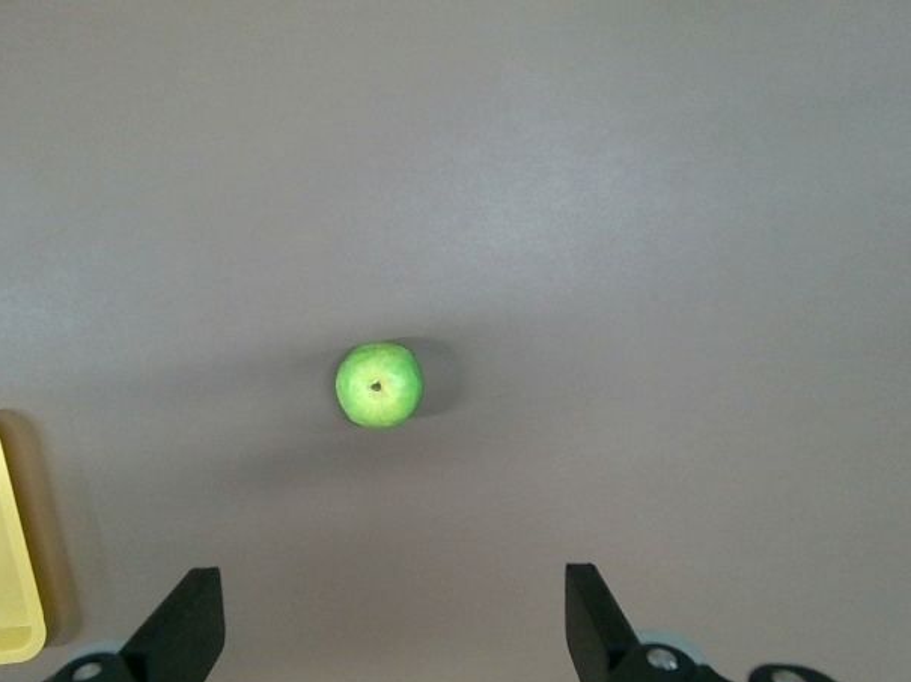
Estimate the left/right move needed to align the gripper with the apple. Measure in cm. Round it. Return JSON. Use signs: + is right. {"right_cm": -3}
Is the gripper going to be short of the apple even after moving 50 centimetres in the direction it points? Return JSON. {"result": false}
